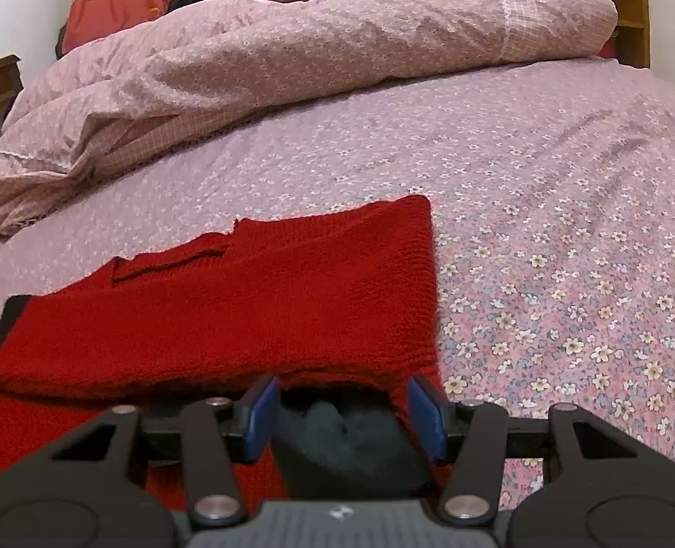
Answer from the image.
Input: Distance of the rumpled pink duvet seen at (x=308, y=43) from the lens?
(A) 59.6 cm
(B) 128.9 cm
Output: A
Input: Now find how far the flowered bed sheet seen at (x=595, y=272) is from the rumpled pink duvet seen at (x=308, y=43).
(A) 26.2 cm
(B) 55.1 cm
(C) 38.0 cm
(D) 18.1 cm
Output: B
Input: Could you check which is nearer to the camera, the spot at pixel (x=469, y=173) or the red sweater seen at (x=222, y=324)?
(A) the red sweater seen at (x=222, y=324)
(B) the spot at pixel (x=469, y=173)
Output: A
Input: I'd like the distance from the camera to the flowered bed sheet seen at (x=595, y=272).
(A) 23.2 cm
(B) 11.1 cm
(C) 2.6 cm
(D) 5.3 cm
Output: A
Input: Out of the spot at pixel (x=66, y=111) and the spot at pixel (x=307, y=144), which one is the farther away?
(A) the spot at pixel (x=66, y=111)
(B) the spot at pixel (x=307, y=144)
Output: A
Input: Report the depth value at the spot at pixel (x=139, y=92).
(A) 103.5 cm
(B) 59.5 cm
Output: B
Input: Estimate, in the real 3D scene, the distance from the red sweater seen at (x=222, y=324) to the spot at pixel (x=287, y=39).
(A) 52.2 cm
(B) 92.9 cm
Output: A
